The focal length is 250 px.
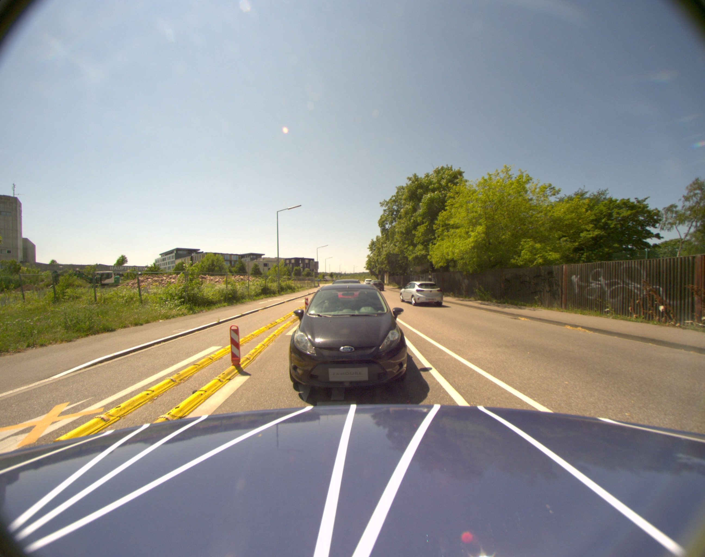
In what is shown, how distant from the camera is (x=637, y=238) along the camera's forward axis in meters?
43.1

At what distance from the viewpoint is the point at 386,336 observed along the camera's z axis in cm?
346

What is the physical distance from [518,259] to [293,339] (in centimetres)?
1361

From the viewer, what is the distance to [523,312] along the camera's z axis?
11587 mm

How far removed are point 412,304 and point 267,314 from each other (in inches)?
358

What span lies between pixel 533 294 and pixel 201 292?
1677cm

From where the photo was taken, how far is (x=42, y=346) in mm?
5951

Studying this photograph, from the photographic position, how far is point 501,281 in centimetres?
1506

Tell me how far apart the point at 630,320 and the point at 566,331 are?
2.63m

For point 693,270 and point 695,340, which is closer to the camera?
point 695,340

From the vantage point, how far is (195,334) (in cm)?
781

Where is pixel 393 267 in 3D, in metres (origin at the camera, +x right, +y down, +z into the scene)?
(5.44, -1.89, 33.76)

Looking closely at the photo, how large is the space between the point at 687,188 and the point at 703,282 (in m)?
72.6

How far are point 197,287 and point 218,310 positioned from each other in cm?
163

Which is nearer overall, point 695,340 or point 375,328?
point 375,328

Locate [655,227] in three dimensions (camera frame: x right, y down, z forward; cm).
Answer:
(5320, -949, 4360)

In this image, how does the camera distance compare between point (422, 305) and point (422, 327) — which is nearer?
point (422, 327)

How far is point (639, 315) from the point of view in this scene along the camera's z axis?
323 inches

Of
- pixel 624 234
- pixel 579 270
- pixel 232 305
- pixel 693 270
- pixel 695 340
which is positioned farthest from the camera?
pixel 624 234

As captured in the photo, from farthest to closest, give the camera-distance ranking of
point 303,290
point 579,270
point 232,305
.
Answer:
point 303,290
point 232,305
point 579,270

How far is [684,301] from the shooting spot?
7.20 m

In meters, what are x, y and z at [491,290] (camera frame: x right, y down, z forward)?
(8.83, 0.57, 15.91)

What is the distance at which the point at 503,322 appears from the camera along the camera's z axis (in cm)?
971
